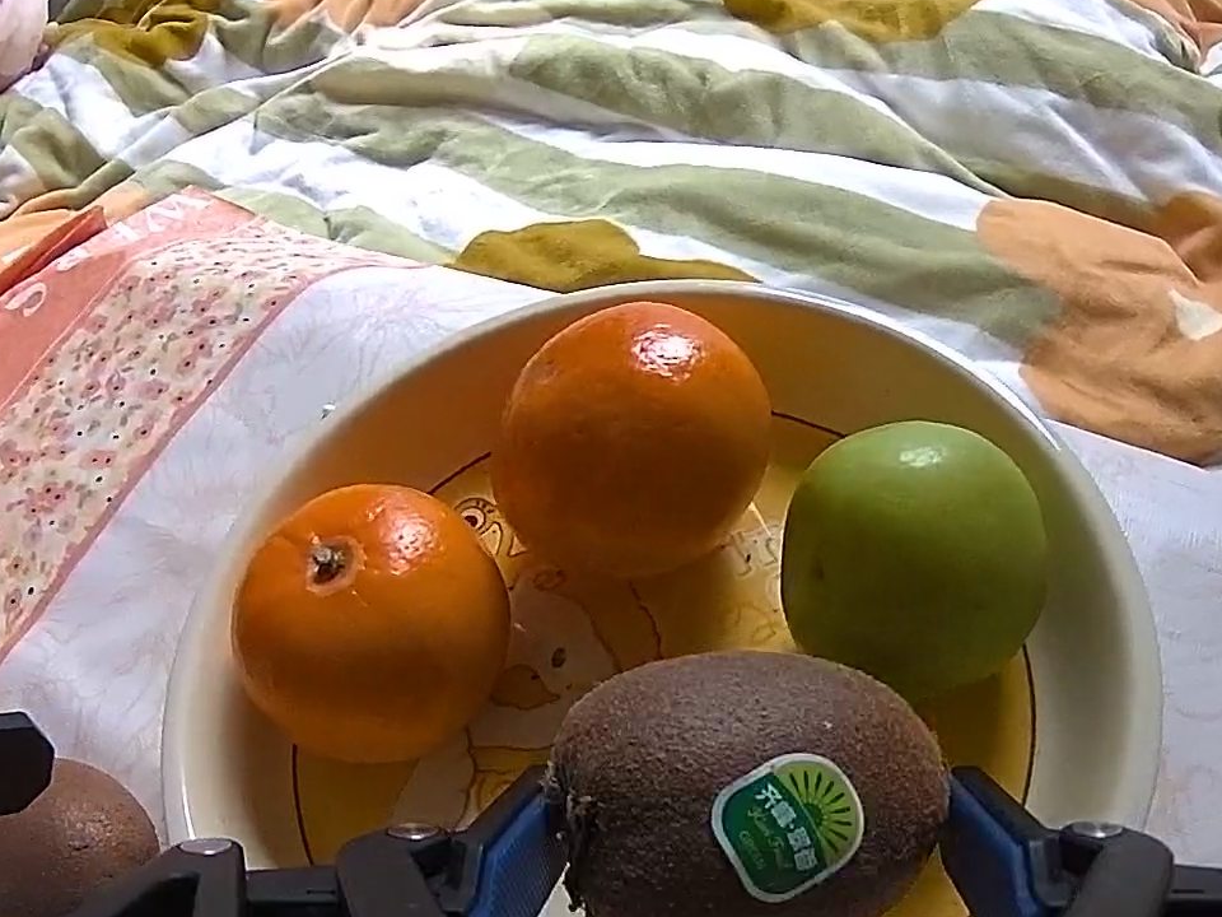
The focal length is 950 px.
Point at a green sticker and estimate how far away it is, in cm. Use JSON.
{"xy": [786, 825], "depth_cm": 11.2}
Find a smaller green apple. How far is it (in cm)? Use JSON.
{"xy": [913, 533], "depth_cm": 16.3}
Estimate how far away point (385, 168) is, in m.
0.695
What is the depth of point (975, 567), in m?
0.163
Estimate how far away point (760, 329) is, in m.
0.227
